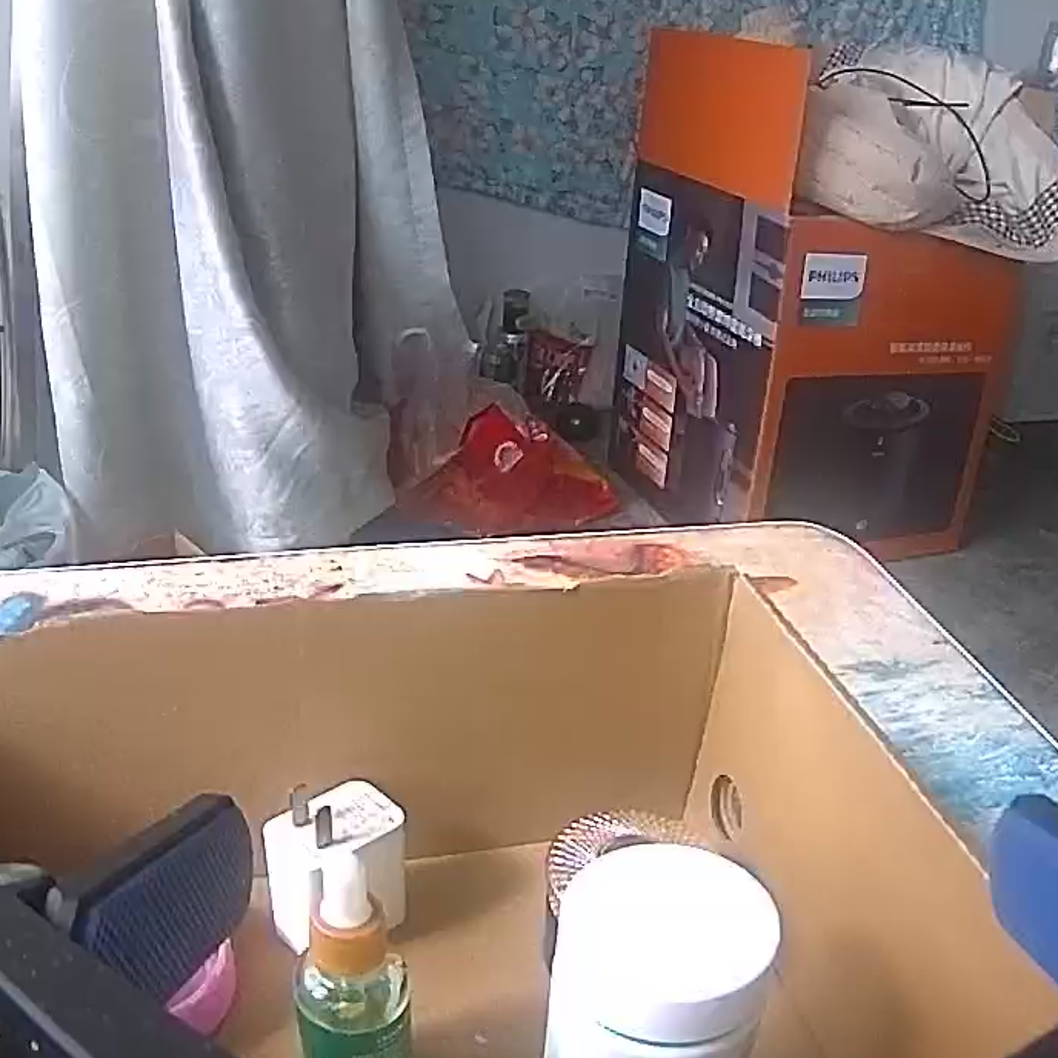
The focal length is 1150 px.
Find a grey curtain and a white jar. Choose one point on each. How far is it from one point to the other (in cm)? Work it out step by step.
Grey curtain: pixel (212, 106), depth ≈ 118.2 cm
White jar: pixel (666, 983), depth ≈ 24.4 cm
Offset across the image ≈ 75.1 cm
Depth offset = 118.2 − 24.4 = 93.8 cm
Distance = √(offset across the image² + depth offset²) = √(75.1² + 93.8²) = 120.2 cm
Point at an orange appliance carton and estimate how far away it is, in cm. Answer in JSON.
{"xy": [812, 352], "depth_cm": 153.0}
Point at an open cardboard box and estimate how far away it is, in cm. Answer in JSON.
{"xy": [459, 721], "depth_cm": 40.4}
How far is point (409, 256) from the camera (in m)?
1.47
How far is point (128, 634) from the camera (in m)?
0.35
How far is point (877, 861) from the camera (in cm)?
32.7
